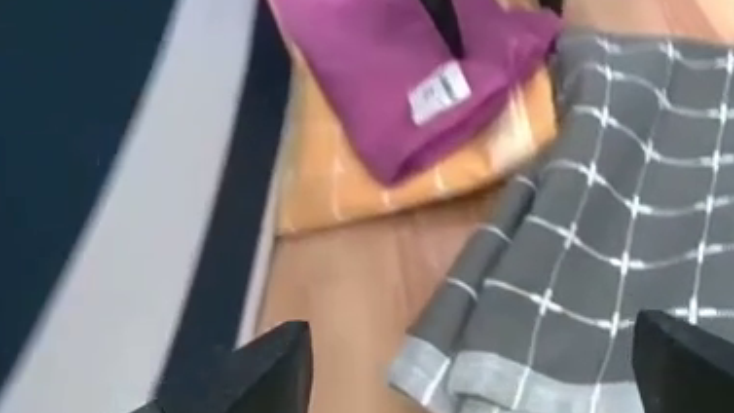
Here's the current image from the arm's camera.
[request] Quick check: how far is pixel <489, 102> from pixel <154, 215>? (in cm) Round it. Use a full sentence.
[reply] The real-world distance between pixel <489, 102> and pixel <154, 215> is approximately 18 cm.
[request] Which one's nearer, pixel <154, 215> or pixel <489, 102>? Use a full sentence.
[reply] Of pixel <489, 102> and pixel <154, 215>, the one nearer the lens is pixel <154, 215>.
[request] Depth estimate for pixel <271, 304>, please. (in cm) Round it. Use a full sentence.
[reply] By my estimate, pixel <271, 304> is 35 cm from the camera.
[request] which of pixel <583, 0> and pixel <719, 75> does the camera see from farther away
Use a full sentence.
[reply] For pixel <583, 0> versus pixel <719, 75>, the deeper object is pixel <583, 0>.
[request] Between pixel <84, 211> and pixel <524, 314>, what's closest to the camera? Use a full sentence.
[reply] The nearer to the camera, of pixel <84, 211> and pixel <524, 314>, is pixel <84, 211>.
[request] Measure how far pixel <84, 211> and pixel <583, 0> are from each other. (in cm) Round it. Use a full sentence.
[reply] The distance of pixel <84, 211> from pixel <583, 0> is about 34 cm.
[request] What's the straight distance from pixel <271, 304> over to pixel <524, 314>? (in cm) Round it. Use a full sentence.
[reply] A straight line from pixel <271, 304> to pixel <524, 314> would be 15 cm long.
